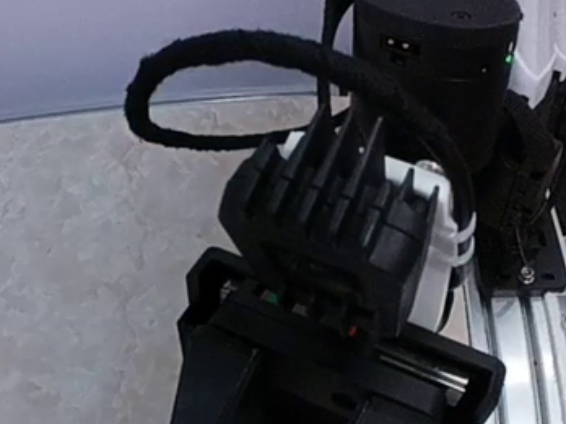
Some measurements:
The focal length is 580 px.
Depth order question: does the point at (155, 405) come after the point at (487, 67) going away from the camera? yep
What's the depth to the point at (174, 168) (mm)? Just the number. 514
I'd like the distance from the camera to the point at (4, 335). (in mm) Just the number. 409
